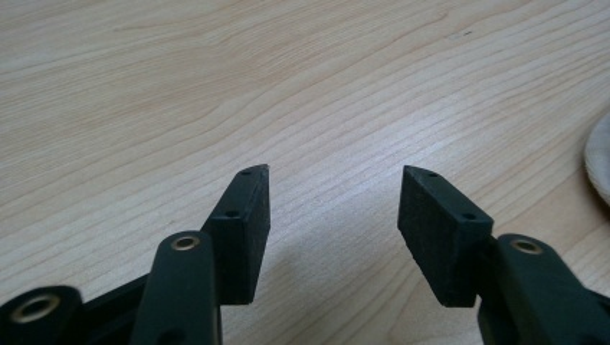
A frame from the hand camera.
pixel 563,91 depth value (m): 0.164
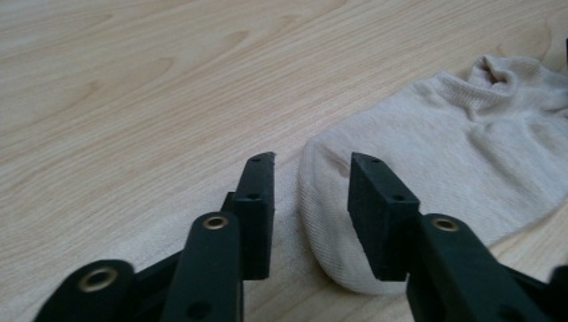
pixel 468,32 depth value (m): 0.194
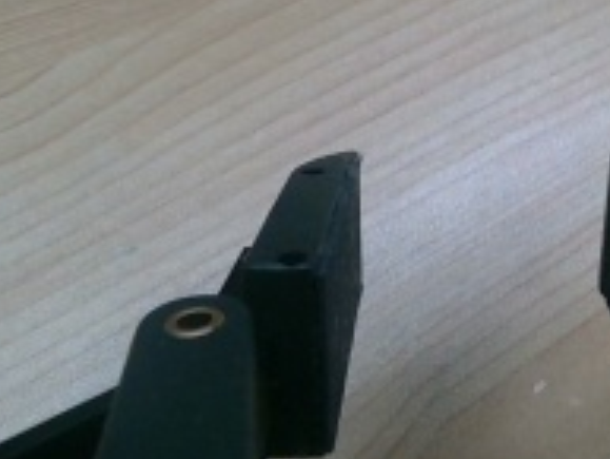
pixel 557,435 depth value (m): 0.123
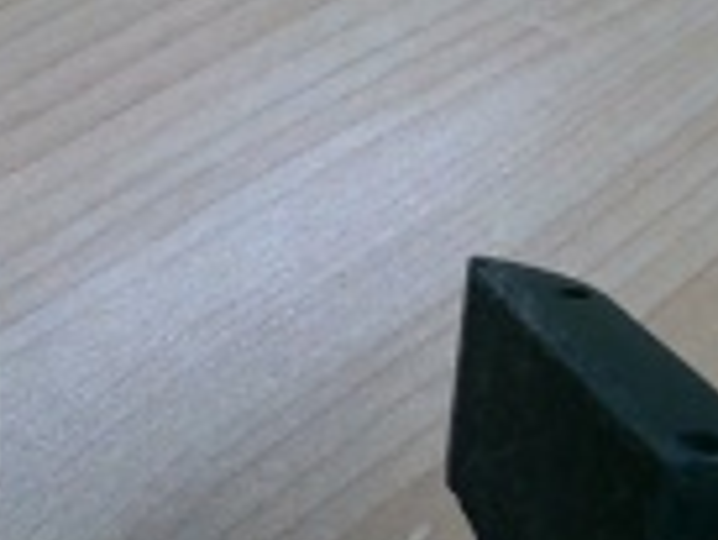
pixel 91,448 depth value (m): 0.130
